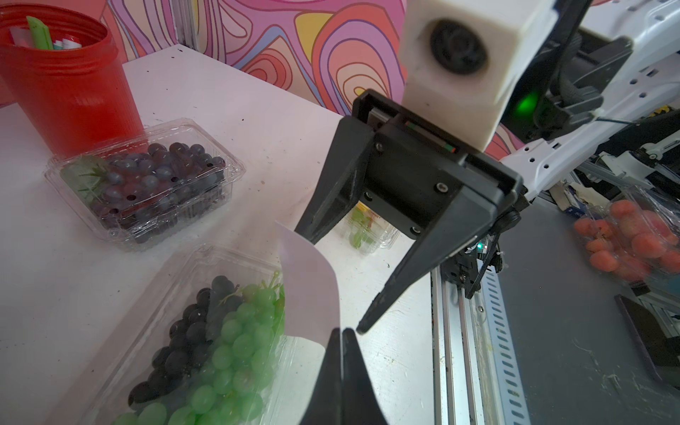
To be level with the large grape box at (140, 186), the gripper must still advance 7.4in.
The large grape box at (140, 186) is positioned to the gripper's left.
